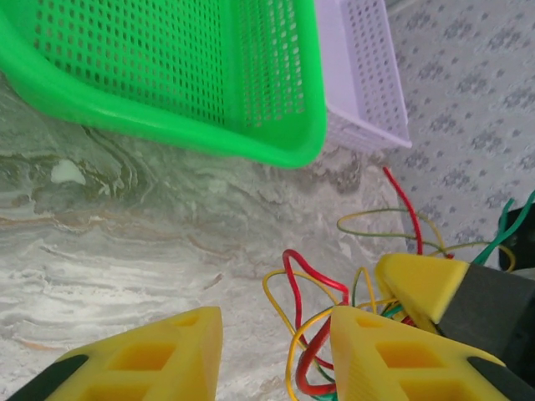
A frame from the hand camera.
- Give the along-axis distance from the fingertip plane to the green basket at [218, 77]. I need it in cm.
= 30.3
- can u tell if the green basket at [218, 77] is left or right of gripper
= left
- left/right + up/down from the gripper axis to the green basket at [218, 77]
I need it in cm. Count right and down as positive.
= [-6.2, -4.0]
